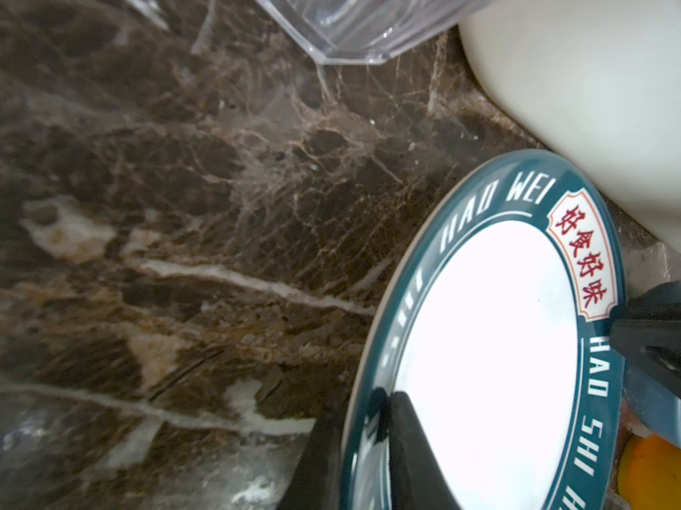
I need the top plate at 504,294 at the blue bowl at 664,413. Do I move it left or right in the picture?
right

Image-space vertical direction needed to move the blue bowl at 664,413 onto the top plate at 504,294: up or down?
up

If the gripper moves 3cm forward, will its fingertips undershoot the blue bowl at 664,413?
yep

